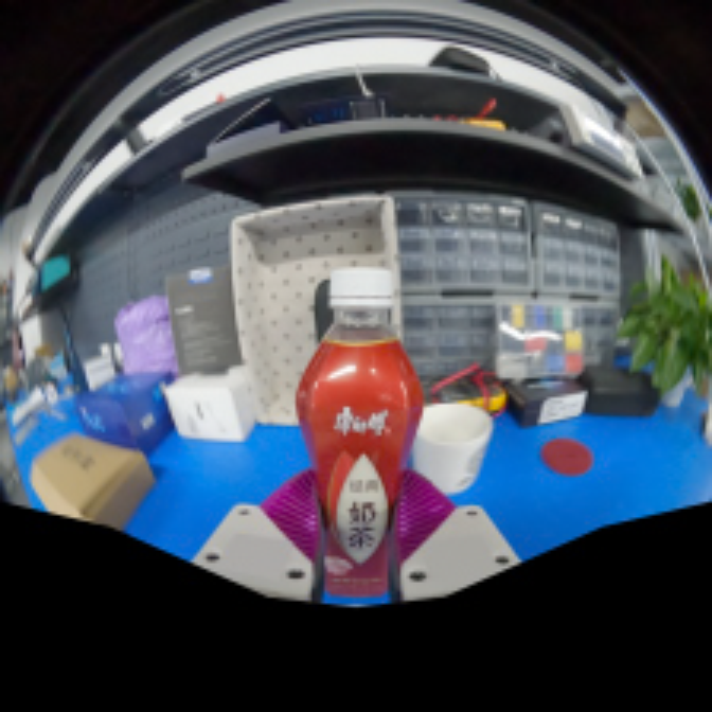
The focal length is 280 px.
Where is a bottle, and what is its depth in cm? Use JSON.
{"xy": [360, 398], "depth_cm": 9.1}
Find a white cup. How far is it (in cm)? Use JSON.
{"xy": [440, 456], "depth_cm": 24.9}
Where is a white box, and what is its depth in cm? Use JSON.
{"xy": [217, 405], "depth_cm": 40.1}
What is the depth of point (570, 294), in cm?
43.5
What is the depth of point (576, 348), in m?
0.405
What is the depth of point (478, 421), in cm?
28.9
